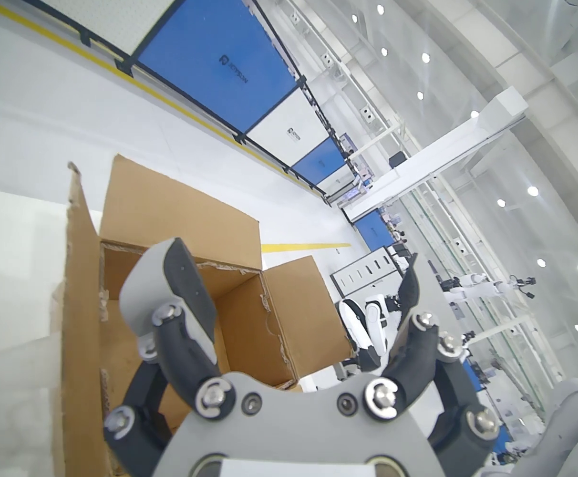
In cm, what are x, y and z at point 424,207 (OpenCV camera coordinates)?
(474.6, -110.1, 774.9)

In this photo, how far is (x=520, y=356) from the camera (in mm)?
6082

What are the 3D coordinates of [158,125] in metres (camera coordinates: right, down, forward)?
(-1.029, -0.889, 1.810)

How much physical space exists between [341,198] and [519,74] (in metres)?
4.774

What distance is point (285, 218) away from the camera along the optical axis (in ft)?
10.141

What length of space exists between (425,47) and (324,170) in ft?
16.894

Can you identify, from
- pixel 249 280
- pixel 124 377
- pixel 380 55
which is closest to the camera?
pixel 124 377

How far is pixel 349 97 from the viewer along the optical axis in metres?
7.072

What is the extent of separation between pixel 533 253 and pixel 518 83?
4612 millimetres

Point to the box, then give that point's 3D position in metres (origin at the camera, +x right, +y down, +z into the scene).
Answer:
[183, 211], at (-0.169, -0.043, 0.371)

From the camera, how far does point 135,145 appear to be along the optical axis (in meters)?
1.505

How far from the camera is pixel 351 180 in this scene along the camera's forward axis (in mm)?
5868

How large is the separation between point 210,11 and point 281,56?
78.7cm

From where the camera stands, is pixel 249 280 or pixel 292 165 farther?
pixel 292 165

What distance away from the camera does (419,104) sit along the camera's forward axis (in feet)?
22.131

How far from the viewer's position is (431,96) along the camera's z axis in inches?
259.51

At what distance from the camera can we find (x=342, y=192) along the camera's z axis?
615.3cm

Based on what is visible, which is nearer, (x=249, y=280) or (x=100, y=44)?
(x=249, y=280)
